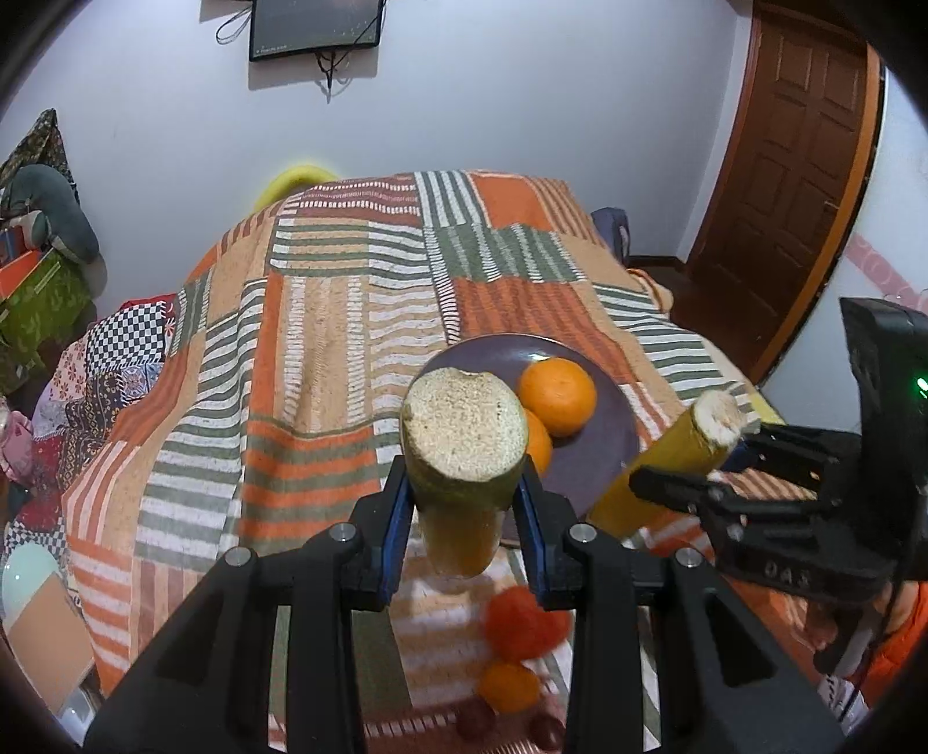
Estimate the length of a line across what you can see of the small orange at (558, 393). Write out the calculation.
Actual span: about 6.2 cm
Edges: (530, 364), (586, 422)
Span in pixels = sqrt((586 - 530)^2 + (422 - 364)^2) = 81 px
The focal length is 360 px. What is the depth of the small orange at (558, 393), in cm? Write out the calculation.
Distance = focal length * actual span / span in pixels = 360 * 6.2 / 81 = 27.6 cm
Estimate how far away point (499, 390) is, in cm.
9.3
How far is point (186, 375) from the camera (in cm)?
31.4
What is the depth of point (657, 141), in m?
1.295
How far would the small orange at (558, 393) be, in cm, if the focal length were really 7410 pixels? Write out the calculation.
Distance = focal length * actual span / span in pixels = 7410 * 6.2 / 81 = 567.2 cm
